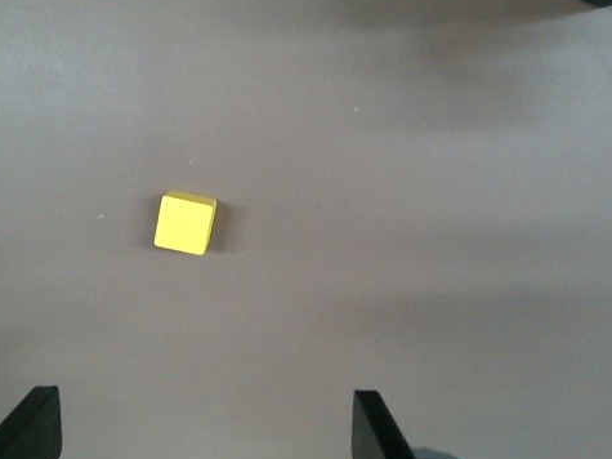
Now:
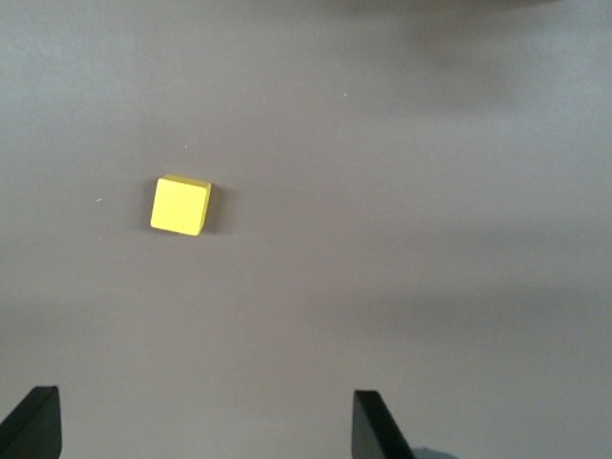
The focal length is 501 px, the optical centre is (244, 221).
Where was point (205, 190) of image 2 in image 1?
[211, 207]
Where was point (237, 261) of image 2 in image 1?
[243, 279]
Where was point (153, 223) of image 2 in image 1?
[157, 242]
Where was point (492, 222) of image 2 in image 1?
[506, 241]
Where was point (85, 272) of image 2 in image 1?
[86, 290]
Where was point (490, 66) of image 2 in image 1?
[504, 81]
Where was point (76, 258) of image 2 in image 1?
[77, 276]
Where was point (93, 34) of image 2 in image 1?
[96, 46]
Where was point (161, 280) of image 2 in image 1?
[164, 299]
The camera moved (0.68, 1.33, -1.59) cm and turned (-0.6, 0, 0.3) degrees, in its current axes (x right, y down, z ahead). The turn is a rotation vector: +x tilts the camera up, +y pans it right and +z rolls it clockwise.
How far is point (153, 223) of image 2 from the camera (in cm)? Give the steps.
Match in image 1: (157, 242)
Lens distortion: small
Without the rotation = (157, 242) rotated by (0.6, 0, -0.3) degrees = (157, 237)
Shift in y = 237 − 223 = 14 px
Pixels from centre = 237 − 221 = 16 px
Depth = (focal length × move down − pixels from centre × move ahead) ÷ shift = (501 × 1.33 − 16 × (-1.59)) ÷ 14 = (666.33 − (-25.44)) ÷ 14 = 691.77 ÷ 14 = 49.4 cm
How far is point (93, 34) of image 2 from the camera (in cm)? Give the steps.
Match in image 1: (96, 46)
Lens distortion: small
Without the rotation = (96, 46) rotated by (0.6, 0, -0.3) degrees = (95, 41)
Shift in y = 41 − 34 = 7 px, too small to triangulate
Estimated depth ≈ 50.7 cm
